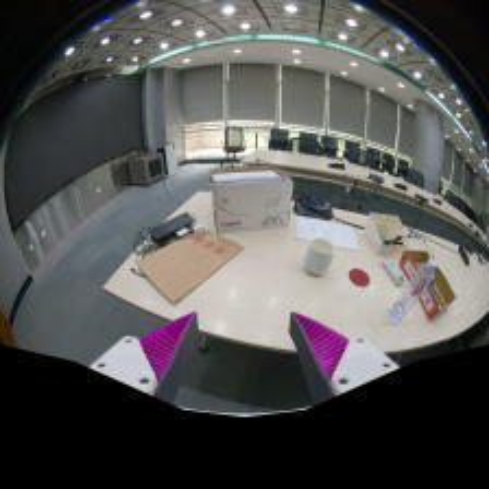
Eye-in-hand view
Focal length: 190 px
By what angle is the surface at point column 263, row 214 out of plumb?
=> 0 degrees
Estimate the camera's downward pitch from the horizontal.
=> 38 degrees
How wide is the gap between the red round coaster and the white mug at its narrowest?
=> 10.8 cm
